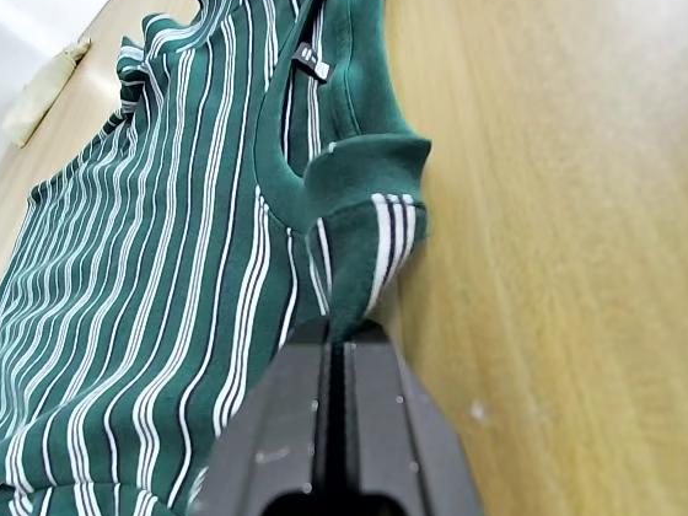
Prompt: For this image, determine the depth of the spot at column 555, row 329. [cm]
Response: 8.4

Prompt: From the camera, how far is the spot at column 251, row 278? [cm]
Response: 13.3

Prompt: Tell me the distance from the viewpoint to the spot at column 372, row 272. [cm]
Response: 8.7

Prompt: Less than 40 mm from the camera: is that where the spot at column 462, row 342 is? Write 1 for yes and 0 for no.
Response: 0

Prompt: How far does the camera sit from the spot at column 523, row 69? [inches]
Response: 4.6

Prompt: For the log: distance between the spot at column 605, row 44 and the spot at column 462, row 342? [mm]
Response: 89

